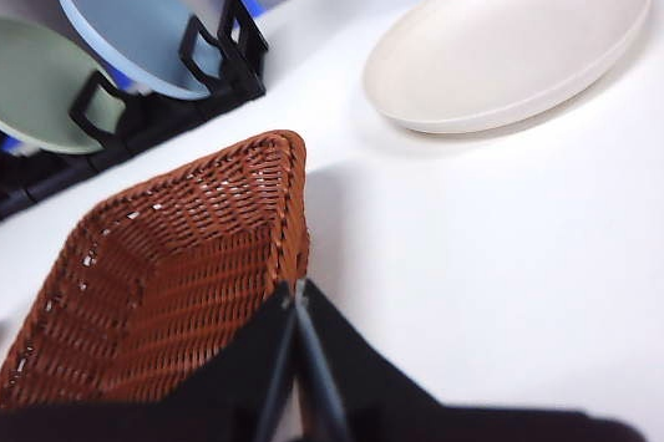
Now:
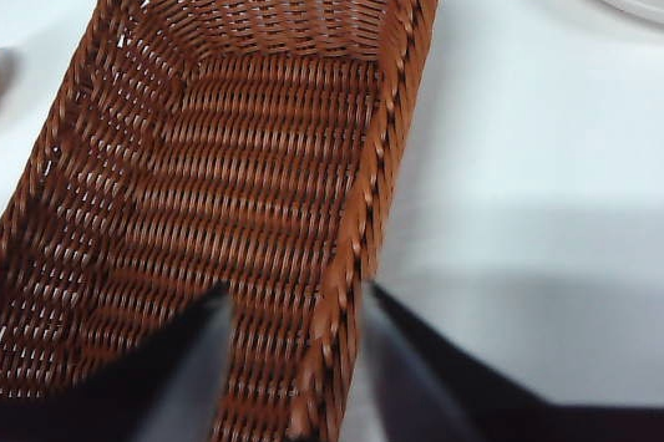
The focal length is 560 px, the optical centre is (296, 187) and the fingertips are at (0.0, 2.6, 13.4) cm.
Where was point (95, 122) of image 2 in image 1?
[63, 324]
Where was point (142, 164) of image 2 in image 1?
[107, 355]
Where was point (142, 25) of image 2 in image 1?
[104, 247]
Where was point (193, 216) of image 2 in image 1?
[154, 380]
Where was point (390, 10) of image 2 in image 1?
[281, 172]
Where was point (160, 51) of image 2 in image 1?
[119, 265]
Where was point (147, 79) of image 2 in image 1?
[110, 287]
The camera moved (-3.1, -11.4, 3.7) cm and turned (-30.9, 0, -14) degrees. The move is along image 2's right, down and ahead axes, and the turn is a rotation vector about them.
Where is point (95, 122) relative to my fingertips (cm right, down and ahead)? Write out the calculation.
In image 1: (63, 324)
Lens distortion: small
Without the rotation = (63, 324) rotated by (30.9, 0, 14) degrees = (64, -48)
Disparity in y = -48 - 122 = -170 px
Pixels from centre = -48 - 187 = -235 px
Depth = (focal length * move down - pixels from centre * move ahead) / disparity = (560 * (-11.4) - (-235) * 3.7) / (-170) = (-6384 - (-869.5)) / (-170) = -5514.5 / (-170) = 32.4 cm
Right of the camera = (x - centre x) * depth / focal length = (95 - 296) * 32.4 / 560 = -11.6 cm
Down from the camera = (y - centre y) * depth / focal length = (122 - 187) * 32.4 / 560 = -3.8 cm
From the fingertips = (right, down, depth) - fingertips = (-11.6, -3.8, 32.4) - (0.0, 2.6, 13.4) = (-11.6, -6.4, 19.0) cm
Between the fingers? no
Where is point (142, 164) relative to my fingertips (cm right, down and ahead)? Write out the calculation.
In image 1: (107, 355)
Lens distortion: small
Without the rotation = (107, 355) rotated by (30.9, 0, 14) degrees = (108, -4)
Disparity in y = -4 - 164 = -168 px
Pixels from centre = -4 - 187 = -191 px
Depth = (focal length * move down - pixels from centre * move ahead) / disparity = (560 * (-11.4) - (-191) * 3.7) / (-168) = (-6384 - (-706.7)) / (-168) = -5677.3 / (-168) = 33.8 cm
Right of the camera = (x - centre x) * depth / focal length = (142 - 296) * 33.8 / 560 = -9.3 cm
Down from the camera = (y - centre y) * depth / focal length = (164 - 187) * 33.8 / 560 = -1.4 cm
From the fingertips = (right, down, depth) - fingertips = (-9.3, -1.4, 33.8) - (0.0, 2.6, 13.4) = (-9.3, -4.0, 20.4) cm
Between the fingers? no
